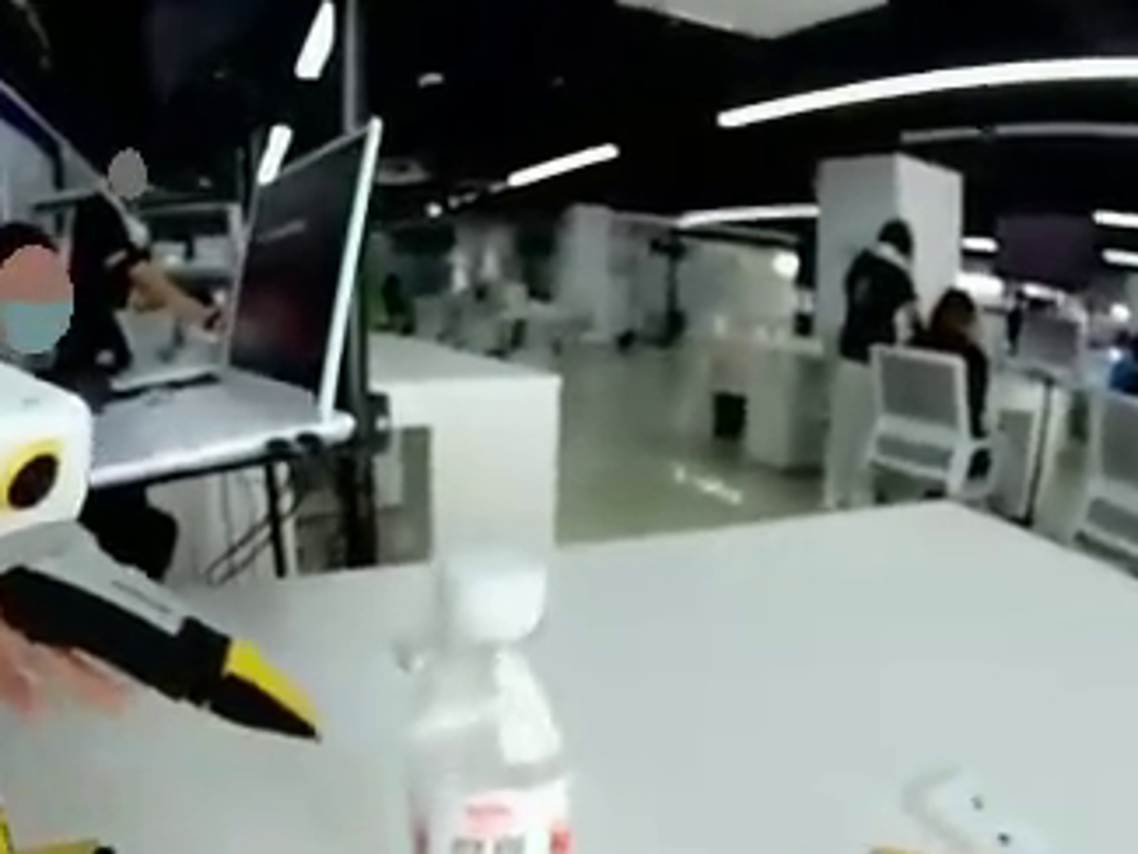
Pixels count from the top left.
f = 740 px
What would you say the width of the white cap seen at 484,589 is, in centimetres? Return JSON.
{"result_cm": 3.0}

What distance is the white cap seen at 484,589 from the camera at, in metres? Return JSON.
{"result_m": 0.211}

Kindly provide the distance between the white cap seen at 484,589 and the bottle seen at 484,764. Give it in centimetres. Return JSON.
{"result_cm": 5.5}

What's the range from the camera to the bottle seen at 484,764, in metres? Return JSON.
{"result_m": 0.219}

